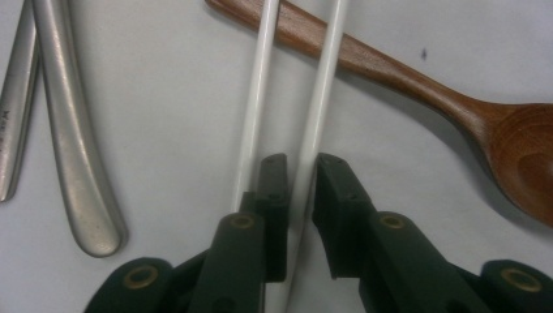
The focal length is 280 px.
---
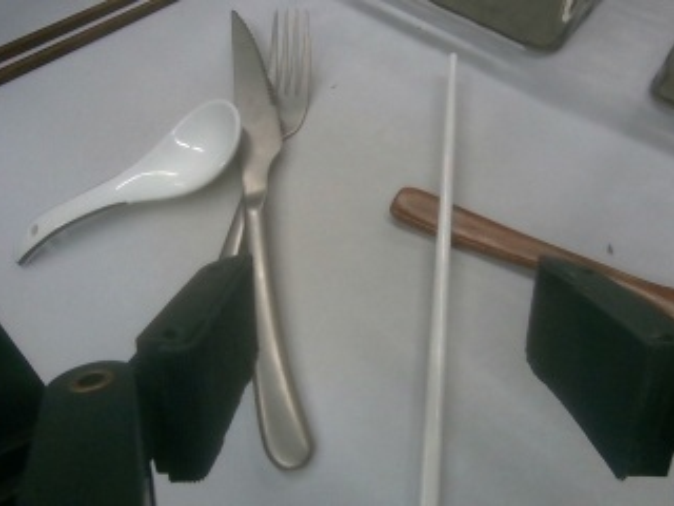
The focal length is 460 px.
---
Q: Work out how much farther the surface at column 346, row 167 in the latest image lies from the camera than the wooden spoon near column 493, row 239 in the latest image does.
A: About 3.4 centimetres
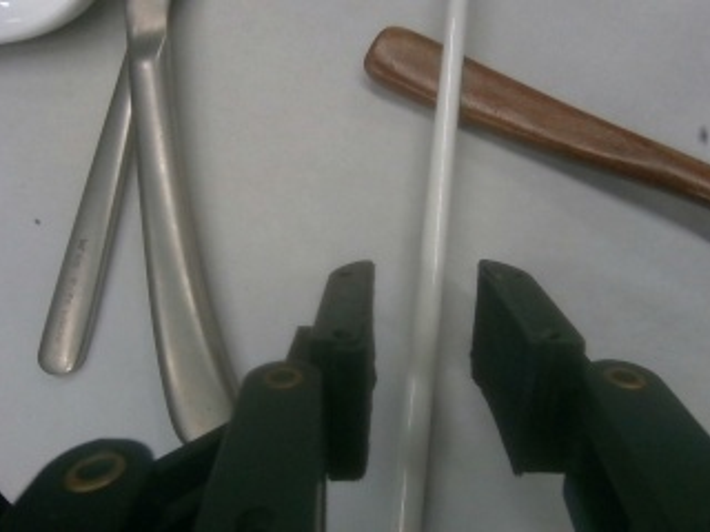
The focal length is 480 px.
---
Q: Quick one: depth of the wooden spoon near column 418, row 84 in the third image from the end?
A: About 9.9 centimetres
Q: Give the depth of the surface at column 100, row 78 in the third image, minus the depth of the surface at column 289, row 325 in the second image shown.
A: -4.3 centimetres
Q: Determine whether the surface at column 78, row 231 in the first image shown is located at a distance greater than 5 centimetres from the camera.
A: Yep
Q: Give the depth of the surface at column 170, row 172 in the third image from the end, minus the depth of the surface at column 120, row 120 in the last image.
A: -2.8 centimetres
